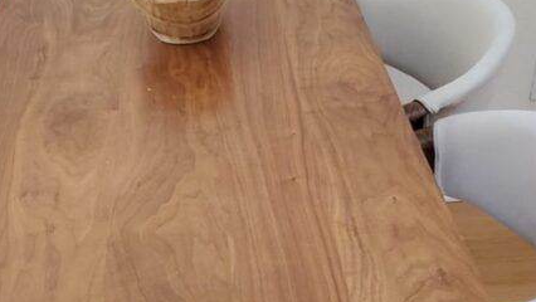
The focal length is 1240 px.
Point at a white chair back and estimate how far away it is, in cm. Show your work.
Pixel: (441, 37)
Edges: (360, 8), (505, 57)
Size in pixels = sqrt((505 - 360)^2 + (57 - 8)^2) = 153 px
Actual size ≈ 36.4 cm
Depth = focal length * actual size / size in pixels = 1240 * 36.4 / 153 = 295.0 cm
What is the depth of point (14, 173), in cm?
227.0
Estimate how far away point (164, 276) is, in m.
2.013
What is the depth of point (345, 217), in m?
2.109
